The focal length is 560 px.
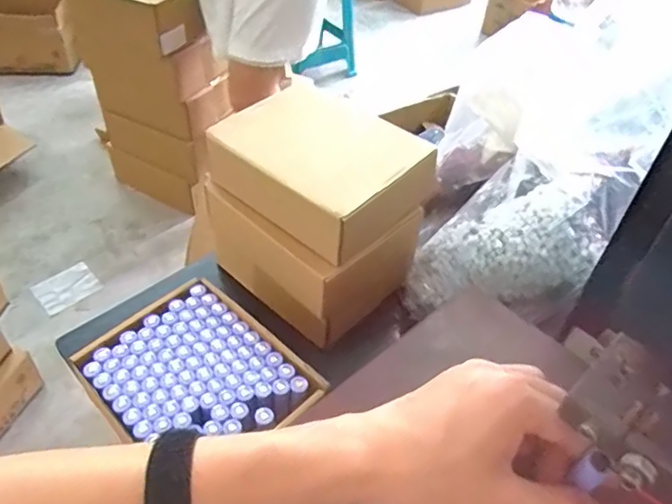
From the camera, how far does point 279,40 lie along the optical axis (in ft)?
3.787

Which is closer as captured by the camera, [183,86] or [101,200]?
[183,86]

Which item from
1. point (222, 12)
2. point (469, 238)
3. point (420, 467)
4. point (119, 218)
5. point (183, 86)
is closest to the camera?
point (420, 467)

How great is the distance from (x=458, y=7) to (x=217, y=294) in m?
2.555

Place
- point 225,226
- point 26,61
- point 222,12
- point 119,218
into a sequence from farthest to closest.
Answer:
1. point 26,61
2. point 119,218
3. point 222,12
4. point 225,226

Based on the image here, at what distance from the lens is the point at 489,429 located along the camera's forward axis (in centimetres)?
27.2

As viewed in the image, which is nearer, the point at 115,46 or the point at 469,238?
the point at 469,238

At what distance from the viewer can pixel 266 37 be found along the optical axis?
114.4 centimetres

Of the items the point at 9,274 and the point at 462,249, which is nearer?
the point at 462,249

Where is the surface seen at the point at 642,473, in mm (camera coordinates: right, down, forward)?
(133, 96, 248)

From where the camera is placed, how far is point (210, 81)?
1426 millimetres

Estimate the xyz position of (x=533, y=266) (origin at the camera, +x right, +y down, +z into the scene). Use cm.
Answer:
(15.8, 1.1, 45.6)

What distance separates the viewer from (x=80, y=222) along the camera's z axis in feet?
5.082

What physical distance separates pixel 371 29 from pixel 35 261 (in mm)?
1883

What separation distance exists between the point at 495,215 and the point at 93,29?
4.006ft

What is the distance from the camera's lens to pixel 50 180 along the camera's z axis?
5.424ft

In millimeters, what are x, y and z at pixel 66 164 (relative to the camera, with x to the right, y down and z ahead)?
(-841, -274, 1701)

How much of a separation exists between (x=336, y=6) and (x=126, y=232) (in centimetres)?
144.4

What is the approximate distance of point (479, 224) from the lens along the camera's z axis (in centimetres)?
48.0

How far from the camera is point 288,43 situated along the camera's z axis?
1.154 meters

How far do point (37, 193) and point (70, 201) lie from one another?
0.114 metres

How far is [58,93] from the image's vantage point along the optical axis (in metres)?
1.998

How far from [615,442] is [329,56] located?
213.7cm
